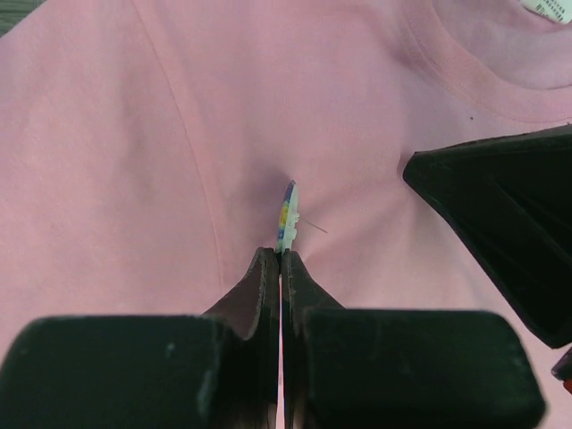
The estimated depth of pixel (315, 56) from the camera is 16.3 centimeters.
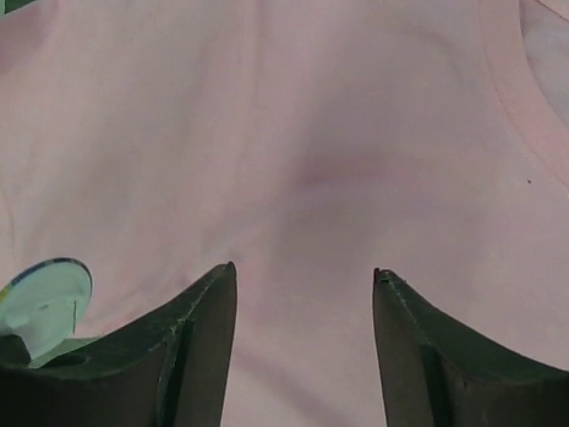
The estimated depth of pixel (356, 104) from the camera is 23.1 centimeters.
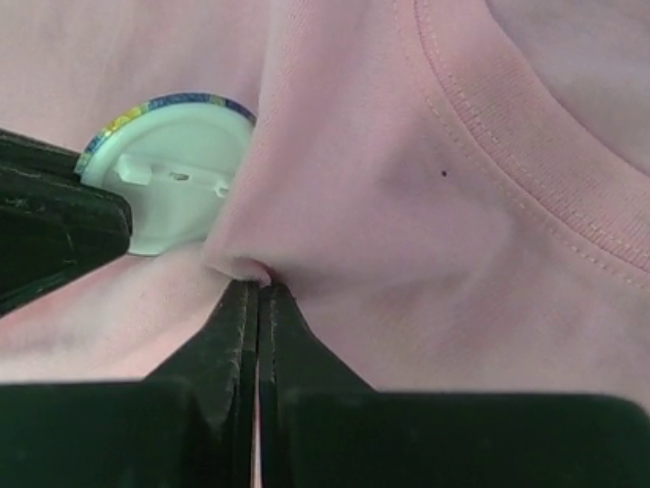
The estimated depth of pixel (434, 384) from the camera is 16.1 centimeters.
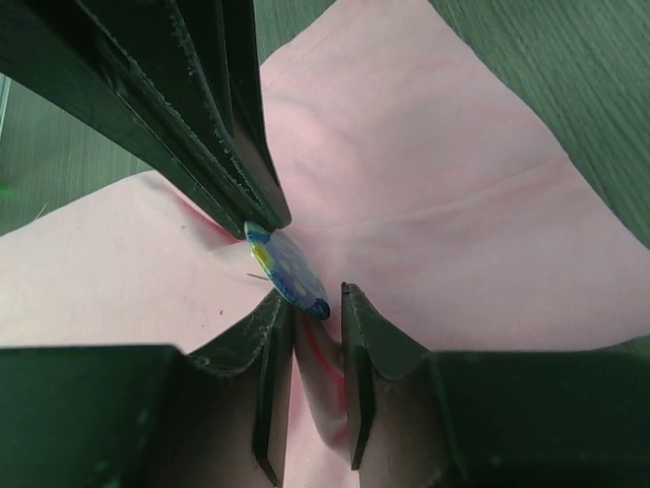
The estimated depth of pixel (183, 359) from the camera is 4.1 centimeters.
